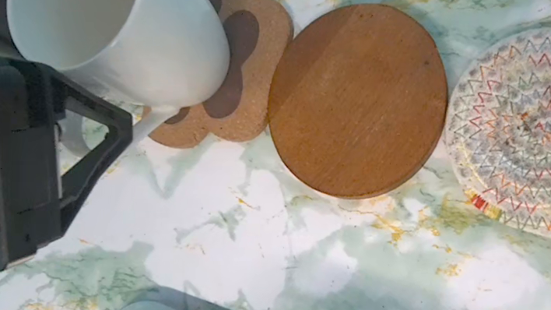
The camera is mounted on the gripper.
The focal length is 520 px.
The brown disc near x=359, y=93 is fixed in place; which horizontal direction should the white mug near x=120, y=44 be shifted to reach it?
right

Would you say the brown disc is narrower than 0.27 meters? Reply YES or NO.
YES

